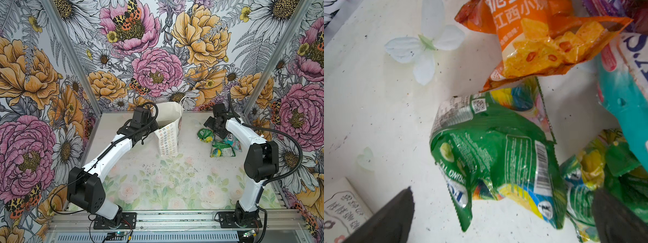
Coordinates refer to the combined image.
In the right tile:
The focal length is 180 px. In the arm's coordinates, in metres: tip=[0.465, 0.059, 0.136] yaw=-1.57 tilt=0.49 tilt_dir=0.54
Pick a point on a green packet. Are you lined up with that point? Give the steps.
Green packet: at (495, 156)
Spot straight below the gripper: (516, 164)
Gap right in the image ~ -0.021 m
Gap up in the image ~ -0.002 m
Image right, in the arm's axes = (cos(yaw), sin(yaw)) = (cos(-1.57), sin(-1.57)) = (0.001, -1.000)
Image up, in the arm's axes = (-sin(yaw), cos(yaw)) = (1.000, 0.001)
Move = gap right * image right + gap up * image up = -0.021 * (0.001, -1.000) + (-0.002) * (1.000, 0.001) = (-0.002, 0.021) m
New position = tip + move = (0.465, 0.059) + (-0.002, 0.021) = (0.463, 0.080) m
Distance to move = sqrt((-0.002)**2 + 0.021**2) = 0.021 m
Lined up (within 0.02 m)? 0.021 >= 0.02, so no
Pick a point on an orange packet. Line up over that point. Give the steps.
Orange packet: at (529, 22)
Spot straight below the gripper: (516, 164)
Gap right in the image ~ 0.009 m
Gap up in the image ~ 0.096 m
Image right, in the arm's axes = (cos(yaw), sin(yaw)) = (cos(-1.57), sin(-1.57)) = (0.001, -1.000)
Image up, in the arm's axes = (-sin(yaw), cos(yaw)) = (1.000, 0.001)
Move = gap right * image right + gap up * image up = 0.009 * (0.001, -1.000) + 0.096 * (1.000, 0.001) = (0.096, -0.009) m
New position = tip + move = (0.465, 0.059) + (0.096, -0.009) = (0.561, 0.050) m
Distance to move = sqrt(0.096**2 + (-0.009)**2) = 0.096 m
Lined up before the move (within 0.02 m)? 0.096 >= 0.02, so no
